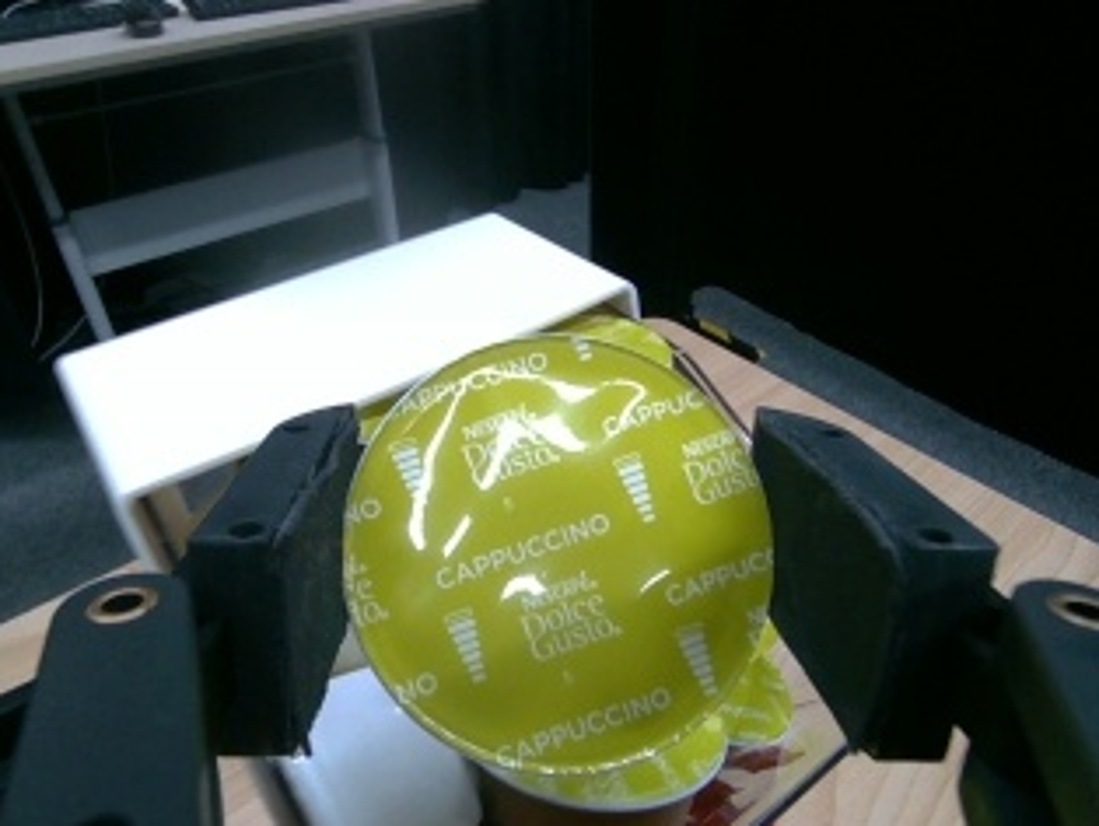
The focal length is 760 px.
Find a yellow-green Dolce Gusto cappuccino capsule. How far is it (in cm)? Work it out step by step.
Position in the image: (558, 540)
Edge pixels: (558, 337), (558, 771)
Apparent size = 771 - 337 = 434 px
Actual size ≈ 4.9 cm
Distance from the camera = focal length · actual size / apparent size = 760 · 4.9 / 434 = 8.6 cm
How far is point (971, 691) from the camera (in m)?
0.069
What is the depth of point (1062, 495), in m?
1.452
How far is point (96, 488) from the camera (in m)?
1.487
